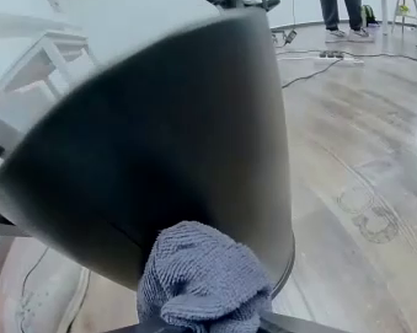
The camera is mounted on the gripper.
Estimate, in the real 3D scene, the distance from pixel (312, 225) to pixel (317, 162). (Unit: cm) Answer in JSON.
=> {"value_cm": 14.7}
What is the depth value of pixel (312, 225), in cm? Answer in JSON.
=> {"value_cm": 23.8}
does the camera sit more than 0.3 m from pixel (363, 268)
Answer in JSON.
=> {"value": false}
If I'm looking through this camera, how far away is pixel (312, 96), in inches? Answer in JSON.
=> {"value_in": 22.4}
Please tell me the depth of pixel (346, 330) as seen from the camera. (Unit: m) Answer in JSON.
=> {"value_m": 0.119}
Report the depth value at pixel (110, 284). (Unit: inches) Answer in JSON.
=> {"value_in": 11.4}
